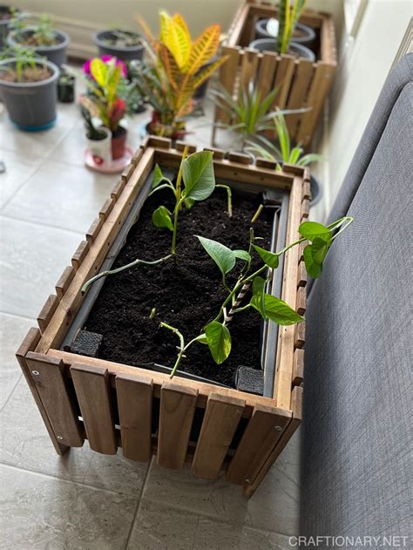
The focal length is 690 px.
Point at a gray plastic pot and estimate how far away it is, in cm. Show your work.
Position in the image: (292, 48)
Edges: (251, 42), (314, 55)
Size in the image = √((314 - 251)² + (55 - 42)²) = 64 px
Physical size ≈ 25.2 cm
Depth = focal length × physical size / size in the image = 690 × 25.2 / 64 = 271.7 cm
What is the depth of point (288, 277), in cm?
153.0
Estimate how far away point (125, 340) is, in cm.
144.5
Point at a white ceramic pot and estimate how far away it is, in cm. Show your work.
Position in the image: (101, 148)
Edges: (100, 166), (101, 126)
Size in the image = √((101 - 100)² + (166 - 126)²) = 40 px
Physical size ≈ 13.7 cm
Depth = focal length × physical size / size in the image = 690 × 13.7 / 40 = 236.3 cm
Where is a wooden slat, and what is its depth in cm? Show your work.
Position in the image: (290, 300)
Edges: (283, 408), (297, 176)
Size in the image = √((297 - 283)² + (408 - 176)²) = 232 px
Physical size ≈ 47.8 cm
Depth = focal length × physical size / size in the image = 690 × 47.8 / 232 = 142.2 cm
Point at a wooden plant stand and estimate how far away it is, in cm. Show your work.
Position in the image: (152, 394)
Edges: (147, 459), (215, 151)
Size in the image = √((215 - 147)² + (459 - 151)²) = 315 px
Physical size ≈ 64.0 cm
Depth = focal length × physical size / size in the image = 690 × 64.0 / 315 = 140.2 cm
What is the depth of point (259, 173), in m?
1.819
